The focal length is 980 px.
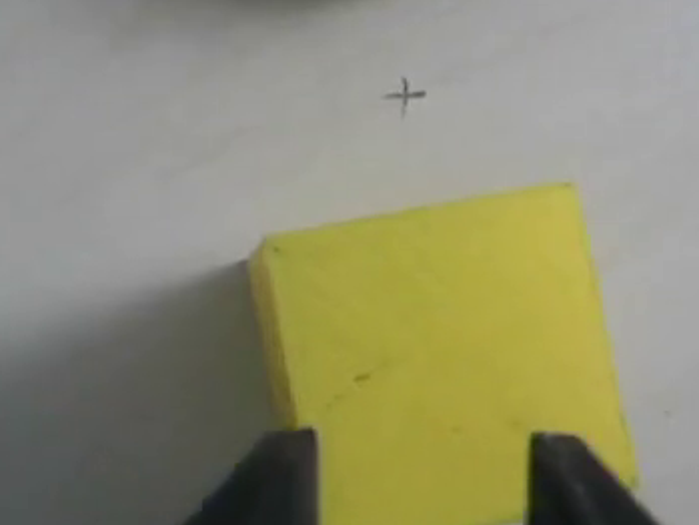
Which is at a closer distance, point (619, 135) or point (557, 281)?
point (557, 281)

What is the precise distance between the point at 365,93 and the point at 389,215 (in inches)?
2.74

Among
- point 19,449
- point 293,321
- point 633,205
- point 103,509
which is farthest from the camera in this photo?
point 633,205

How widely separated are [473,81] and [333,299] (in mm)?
93

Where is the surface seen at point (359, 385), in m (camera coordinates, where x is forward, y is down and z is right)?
(0.175, 0.022, 0.002)

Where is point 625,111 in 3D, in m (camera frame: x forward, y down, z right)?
(0.252, -0.039, 0.072)

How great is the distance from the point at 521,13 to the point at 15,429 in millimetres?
156

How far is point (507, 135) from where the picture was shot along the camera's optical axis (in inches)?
9.68

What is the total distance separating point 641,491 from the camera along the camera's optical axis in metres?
0.244

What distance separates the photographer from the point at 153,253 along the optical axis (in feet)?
0.754

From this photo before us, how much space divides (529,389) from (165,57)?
0.384 ft

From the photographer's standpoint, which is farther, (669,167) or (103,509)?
(669,167)

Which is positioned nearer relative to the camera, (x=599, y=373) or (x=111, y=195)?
(x=599, y=373)

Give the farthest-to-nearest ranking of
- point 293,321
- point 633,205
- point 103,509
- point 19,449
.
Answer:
point 633,205 → point 19,449 → point 293,321 → point 103,509

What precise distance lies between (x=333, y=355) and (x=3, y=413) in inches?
3.45

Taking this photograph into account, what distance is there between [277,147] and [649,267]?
100mm

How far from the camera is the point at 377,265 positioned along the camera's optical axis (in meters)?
0.178

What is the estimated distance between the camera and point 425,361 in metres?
0.177

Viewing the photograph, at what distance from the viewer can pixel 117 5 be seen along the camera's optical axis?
0.232 meters

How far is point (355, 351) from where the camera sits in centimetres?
17.6

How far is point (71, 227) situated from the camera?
0.746ft

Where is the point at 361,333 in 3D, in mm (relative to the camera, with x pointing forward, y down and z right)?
(176, 13, 2)

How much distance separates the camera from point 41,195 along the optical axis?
22.7 centimetres
